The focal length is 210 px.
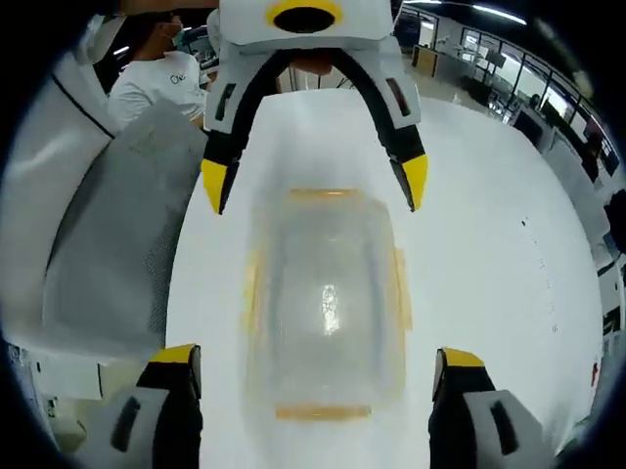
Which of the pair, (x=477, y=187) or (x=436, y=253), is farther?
(x=477, y=187)

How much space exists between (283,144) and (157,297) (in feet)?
1.058

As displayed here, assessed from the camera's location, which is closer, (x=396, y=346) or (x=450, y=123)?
(x=396, y=346)

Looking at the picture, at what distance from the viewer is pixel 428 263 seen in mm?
218

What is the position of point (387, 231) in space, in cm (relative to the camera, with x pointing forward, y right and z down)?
(23.9, 8.9, -2.3)

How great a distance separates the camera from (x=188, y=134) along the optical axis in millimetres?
309

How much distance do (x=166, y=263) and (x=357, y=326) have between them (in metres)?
0.281

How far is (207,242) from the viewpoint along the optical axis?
0.247 meters

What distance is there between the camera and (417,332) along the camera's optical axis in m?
0.185

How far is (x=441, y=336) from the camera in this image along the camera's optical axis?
0.589 feet

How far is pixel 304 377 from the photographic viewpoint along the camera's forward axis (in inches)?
6.84

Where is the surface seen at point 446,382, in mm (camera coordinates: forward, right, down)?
(63, 58, 59)

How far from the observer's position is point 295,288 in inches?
8.46

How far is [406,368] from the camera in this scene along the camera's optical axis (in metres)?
0.170

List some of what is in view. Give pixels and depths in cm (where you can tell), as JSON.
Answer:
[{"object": "container", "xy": [326, 303], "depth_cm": 20.6}, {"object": "white shirt", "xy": [156, 73]}]

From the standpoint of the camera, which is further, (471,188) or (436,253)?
(471,188)

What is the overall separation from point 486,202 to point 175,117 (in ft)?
1.966

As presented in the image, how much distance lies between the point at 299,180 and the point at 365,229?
0.391 feet
